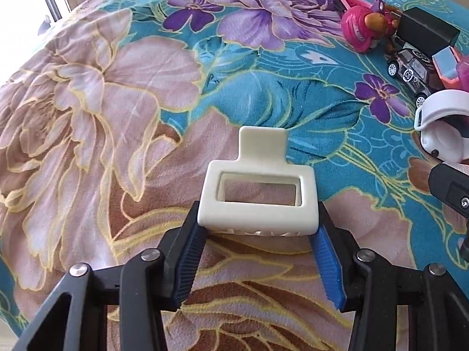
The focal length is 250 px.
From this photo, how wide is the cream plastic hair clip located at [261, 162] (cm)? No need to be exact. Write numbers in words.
Five centimetres

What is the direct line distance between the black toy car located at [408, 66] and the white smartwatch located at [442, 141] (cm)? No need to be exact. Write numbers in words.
Seven centimetres

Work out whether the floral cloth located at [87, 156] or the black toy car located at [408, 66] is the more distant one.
The black toy car

